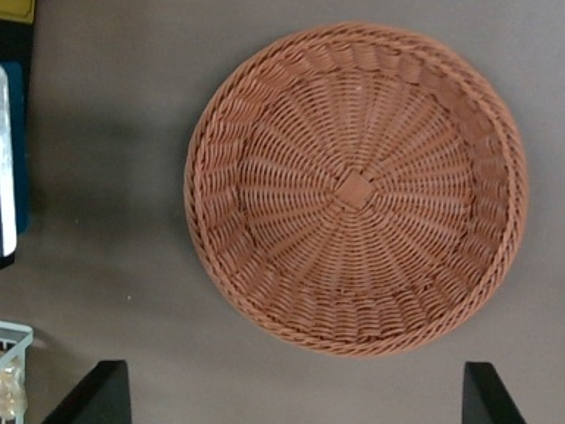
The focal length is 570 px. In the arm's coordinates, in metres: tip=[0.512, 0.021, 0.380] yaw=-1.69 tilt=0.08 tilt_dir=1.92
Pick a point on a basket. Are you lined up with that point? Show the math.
Basket: at (357, 179)
Where the gripper would land: (356, 165)
Error right in the image ≈ 0.001 m
Error up in the image ≈ -0.013 m
Image right, in the arm's axes = (cos(yaw), sin(yaw)) = (cos(-1.69), sin(-1.69)) = (-0.119, -0.993)
Image up, in the arm's axes = (-sin(yaw), cos(yaw)) = (0.993, -0.119)
Move = error right × image right + error up × image up = 0.001 × (-0.119, -0.993) + (-0.013) × (0.993, -0.119) = (-0.013, 0.001) m
Goal = tip + move = (0.512, 0.021) + (-0.013, 0.001) = (0.499, 0.022) m
Length of the move = √((-0.013)² + 0.001²) = 0.013 m
Lined up (within 0.02 m)? 0.013 < 0.02, so yes
